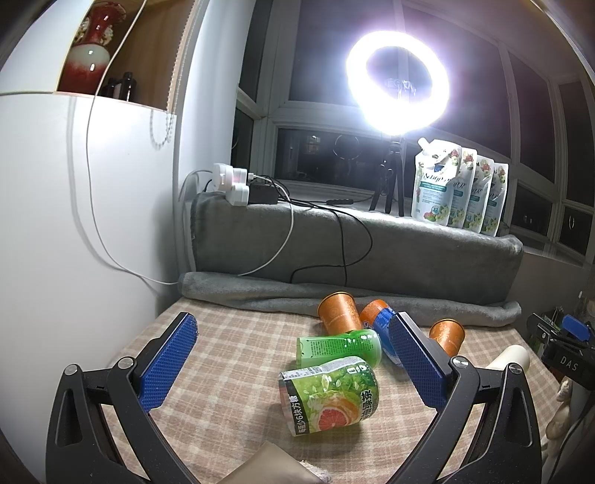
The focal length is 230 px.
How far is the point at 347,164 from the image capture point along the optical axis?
113.0cm

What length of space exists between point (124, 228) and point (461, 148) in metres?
0.760

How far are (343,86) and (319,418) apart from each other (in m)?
1.288

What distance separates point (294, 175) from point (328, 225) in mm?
837

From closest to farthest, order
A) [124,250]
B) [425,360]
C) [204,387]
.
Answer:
1. [425,360]
2. [204,387]
3. [124,250]

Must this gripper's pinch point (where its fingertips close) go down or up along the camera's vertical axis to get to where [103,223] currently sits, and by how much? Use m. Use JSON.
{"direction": "up", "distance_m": 0.073}

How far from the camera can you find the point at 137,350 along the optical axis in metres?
0.279

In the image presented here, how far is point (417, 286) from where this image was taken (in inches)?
17.15

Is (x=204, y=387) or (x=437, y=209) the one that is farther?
(x=437, y=209)

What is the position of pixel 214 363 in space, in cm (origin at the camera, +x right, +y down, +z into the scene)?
(-11.5, 16.9, 29.2)

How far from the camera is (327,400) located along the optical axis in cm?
18.4

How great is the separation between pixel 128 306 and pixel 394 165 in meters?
0.621

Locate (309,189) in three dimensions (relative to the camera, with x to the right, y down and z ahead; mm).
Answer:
(84, -302, 1152)

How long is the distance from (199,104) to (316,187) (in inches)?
31.60

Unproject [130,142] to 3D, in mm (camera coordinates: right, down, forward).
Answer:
(-277, -179, 287)

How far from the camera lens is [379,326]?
34.4 cm

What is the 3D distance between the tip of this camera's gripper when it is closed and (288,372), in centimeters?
13.2

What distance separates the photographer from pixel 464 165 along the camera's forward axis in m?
0.455

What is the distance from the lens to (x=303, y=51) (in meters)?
0.904

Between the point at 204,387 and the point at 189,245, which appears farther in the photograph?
the point at 189,245

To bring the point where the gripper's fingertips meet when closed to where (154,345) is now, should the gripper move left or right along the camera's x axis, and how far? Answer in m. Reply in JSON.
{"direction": "left", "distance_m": 0.057}

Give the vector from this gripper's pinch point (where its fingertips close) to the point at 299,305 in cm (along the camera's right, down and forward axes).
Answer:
(1.1, 7.4, 29.8)

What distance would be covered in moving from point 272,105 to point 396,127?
0.810 meters

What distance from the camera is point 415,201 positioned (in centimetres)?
53.6

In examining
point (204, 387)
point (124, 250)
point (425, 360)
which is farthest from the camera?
point (124, 250)

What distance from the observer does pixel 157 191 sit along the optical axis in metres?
0.395
